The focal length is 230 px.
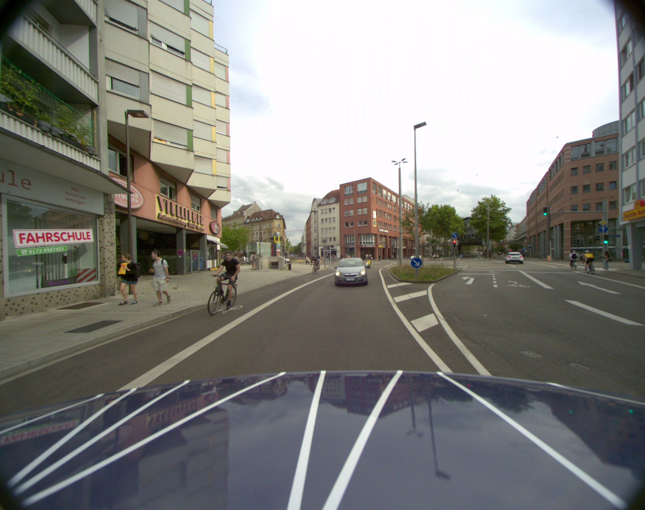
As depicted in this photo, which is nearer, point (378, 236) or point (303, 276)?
point (303, 276)

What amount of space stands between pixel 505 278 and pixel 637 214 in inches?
440

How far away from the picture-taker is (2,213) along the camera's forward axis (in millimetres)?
5282

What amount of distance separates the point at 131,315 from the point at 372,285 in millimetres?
9998

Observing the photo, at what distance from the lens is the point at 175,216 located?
15.5 metres

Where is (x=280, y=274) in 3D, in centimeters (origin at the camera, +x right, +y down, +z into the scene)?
(-402, 157, 2079)

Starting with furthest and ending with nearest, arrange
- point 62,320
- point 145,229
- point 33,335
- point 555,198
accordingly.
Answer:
point 555,198 → point 145,229 → point 62,320 → point 33,335

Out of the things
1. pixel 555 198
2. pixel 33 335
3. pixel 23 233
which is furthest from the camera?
pixel 555 198

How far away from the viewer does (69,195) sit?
684 centimetres

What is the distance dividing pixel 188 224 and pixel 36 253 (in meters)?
11.3

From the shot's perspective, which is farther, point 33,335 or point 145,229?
point 145,229

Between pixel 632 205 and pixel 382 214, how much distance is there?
50943 mm

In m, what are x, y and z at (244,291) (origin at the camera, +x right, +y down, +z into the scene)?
(-4.05, 1.73, 11.65)

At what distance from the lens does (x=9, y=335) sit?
484 centimetres

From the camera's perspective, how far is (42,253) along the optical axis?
617cm

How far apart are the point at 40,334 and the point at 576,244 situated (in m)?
63.9

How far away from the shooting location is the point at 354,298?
8771mm

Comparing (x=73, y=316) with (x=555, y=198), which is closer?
(x=73, y=316)

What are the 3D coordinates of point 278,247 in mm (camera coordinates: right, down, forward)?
(-6737, -1472, 33457)

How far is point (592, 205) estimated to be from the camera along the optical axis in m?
37.5

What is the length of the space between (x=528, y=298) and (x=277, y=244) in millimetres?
30947

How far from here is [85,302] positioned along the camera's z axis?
745cm

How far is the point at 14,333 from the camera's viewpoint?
4.96m
